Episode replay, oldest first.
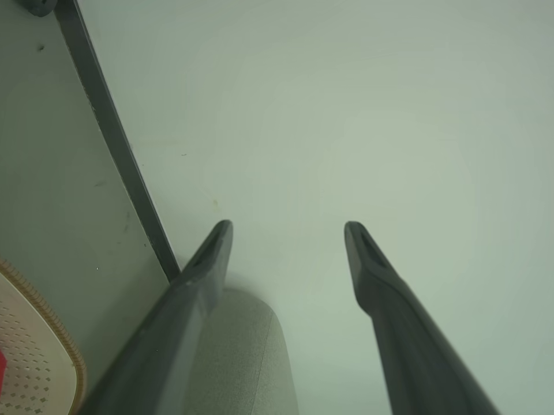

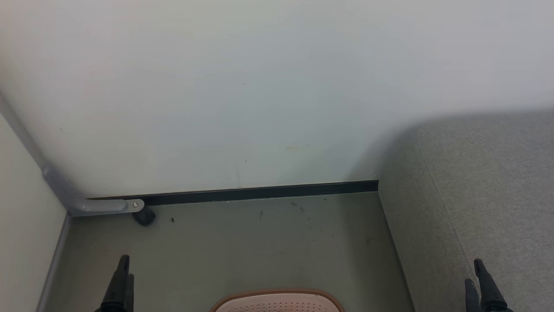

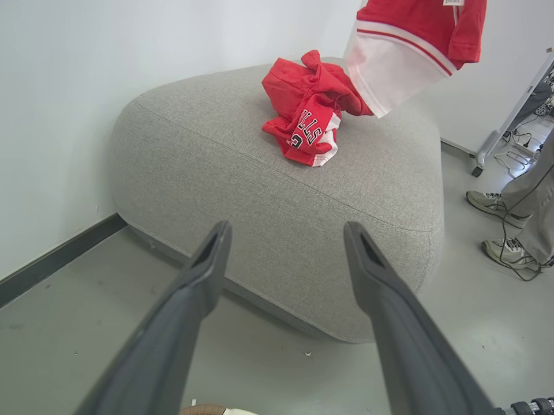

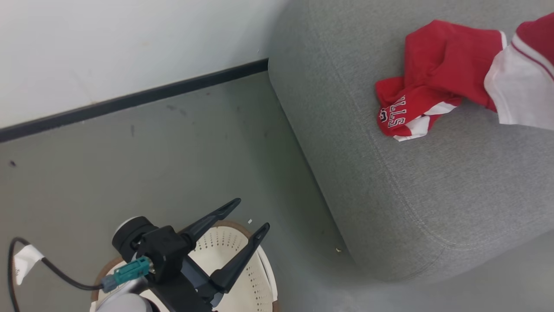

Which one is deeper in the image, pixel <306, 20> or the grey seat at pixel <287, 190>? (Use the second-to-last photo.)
Pixel <306, 20>
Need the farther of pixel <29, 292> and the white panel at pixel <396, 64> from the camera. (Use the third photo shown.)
Pixel <29, 292>
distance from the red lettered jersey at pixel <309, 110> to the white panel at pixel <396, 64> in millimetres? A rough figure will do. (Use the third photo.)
About 145 millimeters
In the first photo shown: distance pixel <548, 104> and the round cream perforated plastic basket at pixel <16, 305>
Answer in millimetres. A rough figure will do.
About 838 millimeters
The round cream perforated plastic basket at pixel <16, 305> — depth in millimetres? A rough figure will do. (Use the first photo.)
About 304 millimeters
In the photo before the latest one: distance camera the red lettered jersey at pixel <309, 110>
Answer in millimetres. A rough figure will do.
About 360 millimeters
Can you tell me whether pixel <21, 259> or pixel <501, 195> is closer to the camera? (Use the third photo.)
Pixel <21, 259>
